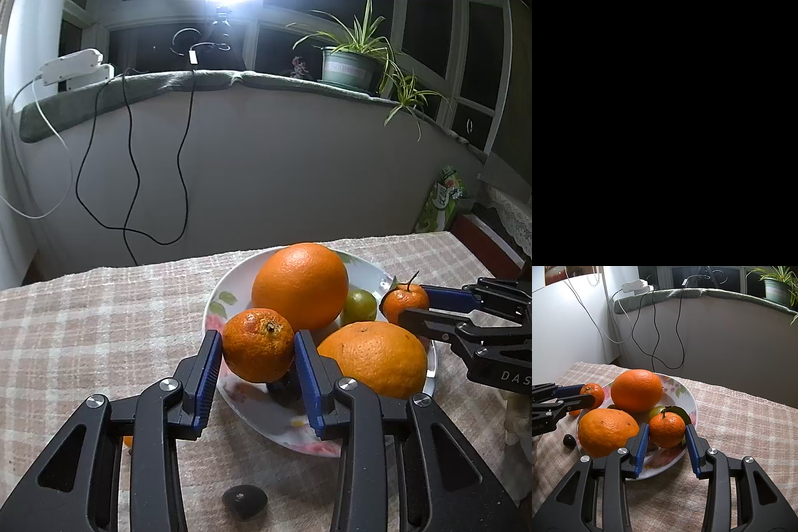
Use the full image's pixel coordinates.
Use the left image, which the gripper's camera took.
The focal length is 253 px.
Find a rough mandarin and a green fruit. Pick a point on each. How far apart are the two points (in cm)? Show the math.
Rough mandarin: at (258, 344), depth ≈ 11.1 cm
Green fruit: at (360, 307), depth ≈ 18.4 cm
Offset in the image plane ≈ 7.9 cm
Depth offset = 18.4 - 11.1 = 7.3 cm
Total distance = √(offset in the image plane² + depth offset²) = √(7.9² + 7.3²) = 10.8 cm
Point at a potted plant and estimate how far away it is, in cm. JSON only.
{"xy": [349, 68], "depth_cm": 42.6}
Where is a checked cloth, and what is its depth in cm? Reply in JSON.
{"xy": [58, 327], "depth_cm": 16.9}
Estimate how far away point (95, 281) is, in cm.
21.4
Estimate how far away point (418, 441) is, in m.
0.05
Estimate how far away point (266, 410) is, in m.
0.13
